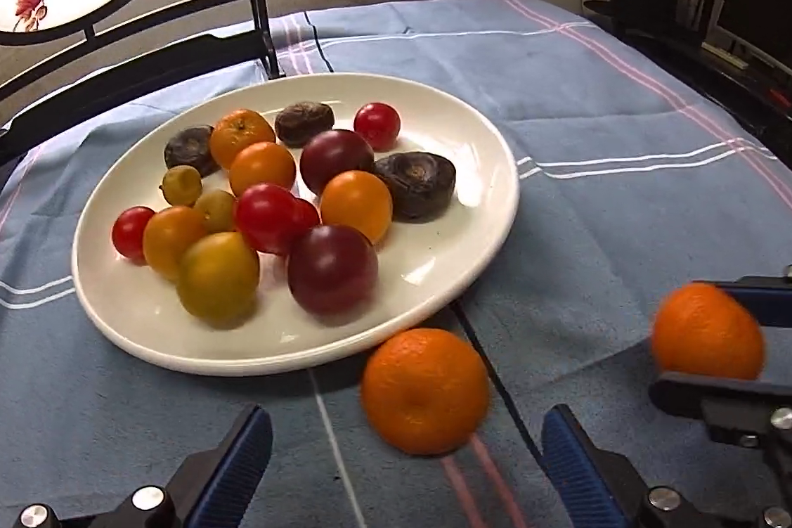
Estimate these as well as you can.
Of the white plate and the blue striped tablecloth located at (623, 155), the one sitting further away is the blue striped tablecloth.
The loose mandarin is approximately 4.4 cm in width.
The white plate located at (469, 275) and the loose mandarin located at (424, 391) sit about 5.3 cm from each other.
